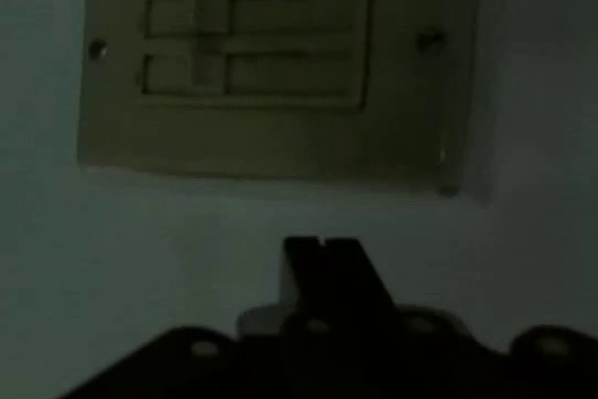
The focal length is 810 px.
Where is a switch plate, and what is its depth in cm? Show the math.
Location: (276, 55)
Edges: (86, 25), (472, 49)
Size in pixels = √((472 − 86)² + (49 − 25)²) = 387 px
Actual size ≈ 10.9 cm
Depth = focal length × actual size / size in pixels = 810 × 10.9 / 387 = 22.8 cm
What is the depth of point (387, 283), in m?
0.246
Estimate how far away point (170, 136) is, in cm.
22.7
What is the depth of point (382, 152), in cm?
20.0
